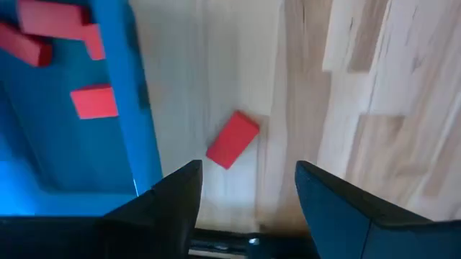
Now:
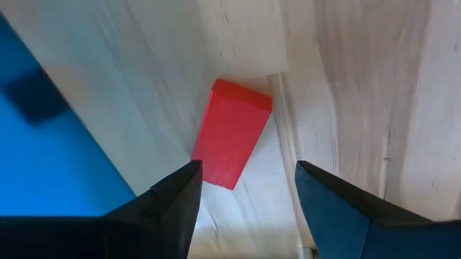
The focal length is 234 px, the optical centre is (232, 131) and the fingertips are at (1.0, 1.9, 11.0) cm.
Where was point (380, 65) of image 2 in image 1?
[309, 123]
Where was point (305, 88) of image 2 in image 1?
[276, 126]
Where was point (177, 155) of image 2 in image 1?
[199, 146]
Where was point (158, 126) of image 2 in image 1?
[196, 127]
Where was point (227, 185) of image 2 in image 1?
[225, 166]
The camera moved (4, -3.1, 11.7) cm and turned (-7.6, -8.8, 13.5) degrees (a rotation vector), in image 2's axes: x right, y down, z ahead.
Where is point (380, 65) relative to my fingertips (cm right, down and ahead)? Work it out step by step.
Match in image 1: (309, 123)
Lens distortion: small
With the camera's turn undone = (309, 123) rotated by (7.6, 8.8, -13.5) degrees = (345, 66)
Shift in x = 345 - 380 = -35 px
Pixels from centre = 345 - 232 = 113 px
Depth = (focal length * move right - pixels from centre * move ahead) / shift = (234 * 4 - 113 * 11.7) / (-35) = (936 - 1322.1) / (-35) = -386.1 / (-35) = 11.0 cm
Right of the camera = (x - centre x) * depth / focal length = (380 - 232) * 11.0 / 234 = 7.0 cm
Down from the camera = (y - centre y) * depth / focal length = (65 - 131) * 11.0 / 234 = -3.1 cm
Offset = (right, down, depth) - fingertips = (7.0, -3.1, 11.0) - (1.0, 1.9, 11.0) = (6.0, -5.0, 0.0) cm
Between the fingers? no
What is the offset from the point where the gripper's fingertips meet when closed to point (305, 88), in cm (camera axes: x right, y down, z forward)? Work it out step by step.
Match in image 1: (276, 126)
Lens distortion: small, but the point shifts too little to triangulate reliably
Depth ~ 11.6 cm
Right of the camera = (x - centre x) * depth / focal length = (305 - 232) * 11.6 / 234 = 3.6 cm
Down from the camera = (y - centre y) * depth / focal length = (88 - 131) * 11.6 / 234 = -2.1 cm
Offset = (right, down, depth) - fingertips = (3.6, -2.1, 11.6) - (1.0, 1.9, 11.0) = (2.6, -4.0, 0.6) cm
Between the fingers? no
